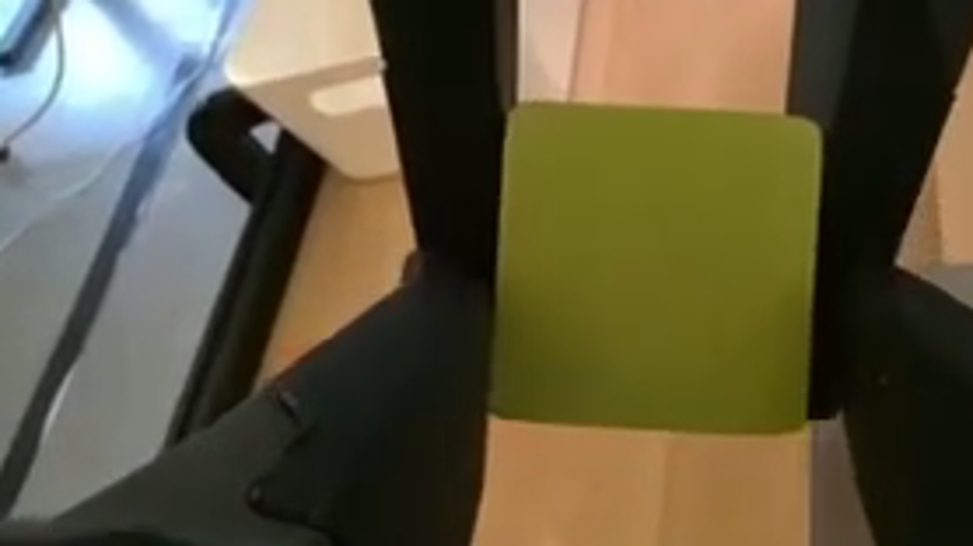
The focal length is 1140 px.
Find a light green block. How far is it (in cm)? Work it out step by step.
Position in the image: (663, 201)
Endpoints: (647, 424), (664, 110)
Apparent span = √((664 - 647)² + (424 - 110)²) = 314 px
Real span ≈ 3.0 cm
Depth = focal length × real span / apparent span = 1140 × 3.0 / 314 = 10.9 cm
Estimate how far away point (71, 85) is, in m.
2.764
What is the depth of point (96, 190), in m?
2.379
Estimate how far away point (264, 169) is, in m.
0.598
